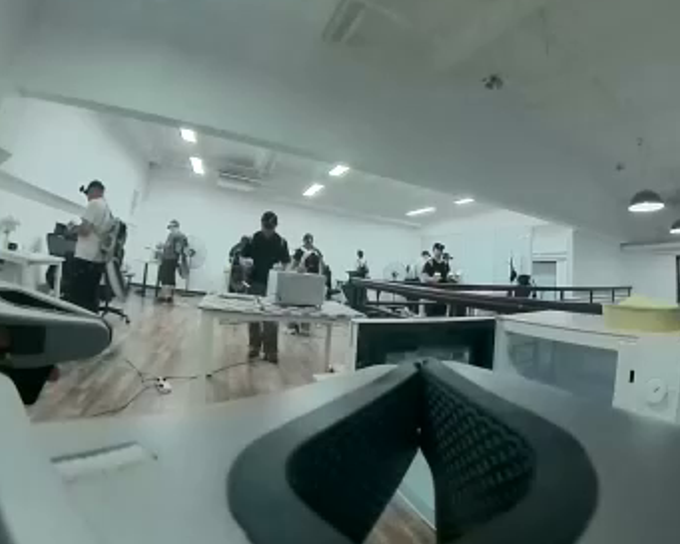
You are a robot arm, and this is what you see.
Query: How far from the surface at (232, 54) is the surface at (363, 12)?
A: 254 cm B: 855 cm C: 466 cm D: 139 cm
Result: D: 139 cm
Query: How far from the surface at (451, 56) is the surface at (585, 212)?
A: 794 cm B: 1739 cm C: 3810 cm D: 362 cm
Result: D: 362 cm
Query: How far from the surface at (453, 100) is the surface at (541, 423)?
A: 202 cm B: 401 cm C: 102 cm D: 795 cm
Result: B: 401 cm
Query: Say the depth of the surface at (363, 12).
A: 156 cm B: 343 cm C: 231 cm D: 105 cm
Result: C: 231 cm
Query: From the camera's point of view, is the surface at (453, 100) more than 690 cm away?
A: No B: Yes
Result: A: No
